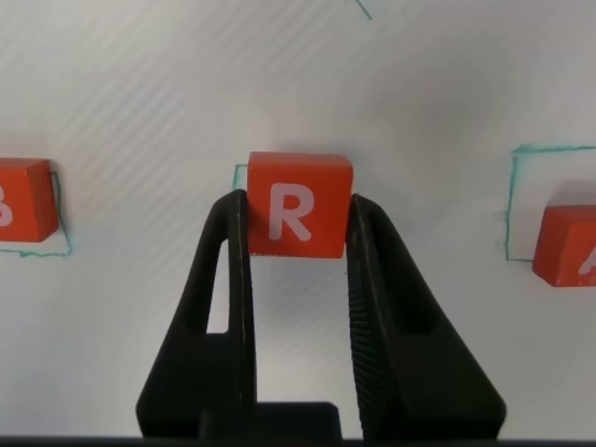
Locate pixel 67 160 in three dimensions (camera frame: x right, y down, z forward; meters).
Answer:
(-0.088, -0.024, 0.145)

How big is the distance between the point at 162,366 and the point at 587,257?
0.530 feet

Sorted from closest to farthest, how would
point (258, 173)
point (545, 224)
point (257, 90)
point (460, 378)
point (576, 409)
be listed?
point (460, 378)
point (258, 173)
point (257, 90)
point (545, 224)
point (576, 409)

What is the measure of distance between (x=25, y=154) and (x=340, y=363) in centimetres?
16.1

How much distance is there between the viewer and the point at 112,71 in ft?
0.44

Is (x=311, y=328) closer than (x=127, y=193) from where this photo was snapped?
No

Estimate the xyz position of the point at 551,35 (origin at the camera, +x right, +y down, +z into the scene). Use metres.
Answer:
(0.087, -0.065, 0.145)

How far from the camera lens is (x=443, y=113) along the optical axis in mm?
152

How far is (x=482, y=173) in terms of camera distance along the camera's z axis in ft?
0.53

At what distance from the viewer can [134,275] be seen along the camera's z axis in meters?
0.17

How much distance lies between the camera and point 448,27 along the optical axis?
5.55 inches

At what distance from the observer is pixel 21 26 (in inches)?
5.02

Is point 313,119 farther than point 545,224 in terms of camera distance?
No

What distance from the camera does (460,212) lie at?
0.17 m

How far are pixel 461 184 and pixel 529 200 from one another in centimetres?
2.9

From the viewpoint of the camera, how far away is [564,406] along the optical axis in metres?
0.21

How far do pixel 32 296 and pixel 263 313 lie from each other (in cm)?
10.2

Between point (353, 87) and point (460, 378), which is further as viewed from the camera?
point (353, 87)

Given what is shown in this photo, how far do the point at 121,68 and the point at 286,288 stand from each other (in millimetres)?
107

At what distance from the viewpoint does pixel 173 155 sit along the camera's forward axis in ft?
0.49

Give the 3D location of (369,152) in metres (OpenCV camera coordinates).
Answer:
(0.026, -0.027, 0.154)

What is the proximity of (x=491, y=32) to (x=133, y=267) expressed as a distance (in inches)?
6.32

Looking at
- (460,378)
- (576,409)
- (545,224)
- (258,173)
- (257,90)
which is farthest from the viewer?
(576,409)
